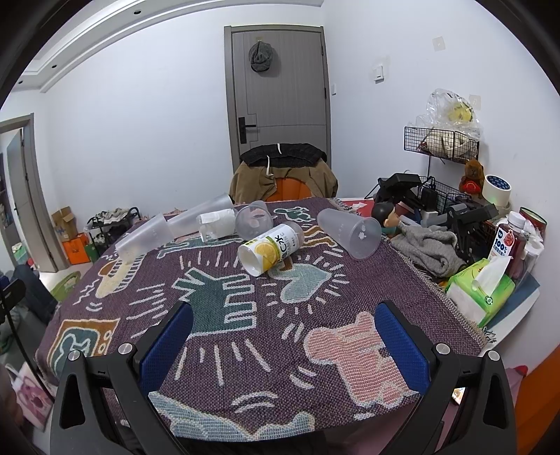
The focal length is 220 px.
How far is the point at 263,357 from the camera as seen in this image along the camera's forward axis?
23.9 centimetres

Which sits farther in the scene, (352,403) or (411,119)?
(411,119)

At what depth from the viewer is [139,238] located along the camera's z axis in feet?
1.469

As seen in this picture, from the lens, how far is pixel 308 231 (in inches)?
20.54

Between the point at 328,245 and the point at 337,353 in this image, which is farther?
the point at 328,245

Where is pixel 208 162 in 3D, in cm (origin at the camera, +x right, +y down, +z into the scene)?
(-64.4, -67.9, 169.3)

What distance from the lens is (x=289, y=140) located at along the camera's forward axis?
5.625 ft

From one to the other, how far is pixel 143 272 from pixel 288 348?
1.167 feet

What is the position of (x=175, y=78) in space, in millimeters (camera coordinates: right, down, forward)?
(-921, -1388, 1270)

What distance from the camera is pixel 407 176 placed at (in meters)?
0.485

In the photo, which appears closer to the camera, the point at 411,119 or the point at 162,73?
the point at 411,119

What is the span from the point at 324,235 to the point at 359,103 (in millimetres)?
1143

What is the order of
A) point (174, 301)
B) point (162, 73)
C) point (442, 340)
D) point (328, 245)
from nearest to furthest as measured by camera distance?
point (442, 340)
point (174, 301)
point (328, 245)
point (162, 73)

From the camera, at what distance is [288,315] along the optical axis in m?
0.298

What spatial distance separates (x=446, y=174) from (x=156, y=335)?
0.901 m

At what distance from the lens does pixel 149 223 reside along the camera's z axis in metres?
0.464

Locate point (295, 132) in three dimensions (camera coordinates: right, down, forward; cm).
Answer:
(10.5, -93.0, 168.9)

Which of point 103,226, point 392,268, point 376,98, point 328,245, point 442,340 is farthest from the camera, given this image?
point 103,226

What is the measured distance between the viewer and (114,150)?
1437 mm

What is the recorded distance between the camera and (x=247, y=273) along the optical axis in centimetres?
39.3

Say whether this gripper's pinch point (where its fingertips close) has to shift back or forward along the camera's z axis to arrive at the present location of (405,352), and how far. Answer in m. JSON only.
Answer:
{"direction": "back", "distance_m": 0.058}

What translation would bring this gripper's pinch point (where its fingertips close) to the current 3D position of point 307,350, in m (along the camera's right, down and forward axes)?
(0.028, 0.099, 0.113)

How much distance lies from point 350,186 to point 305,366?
4.953 feet

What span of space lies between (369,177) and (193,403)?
1384 millimetres

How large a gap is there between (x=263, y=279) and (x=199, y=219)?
8.87 inches

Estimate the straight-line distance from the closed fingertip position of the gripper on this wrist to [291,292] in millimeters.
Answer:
217

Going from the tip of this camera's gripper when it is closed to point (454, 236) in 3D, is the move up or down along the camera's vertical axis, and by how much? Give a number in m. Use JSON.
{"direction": "up", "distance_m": 0.046}
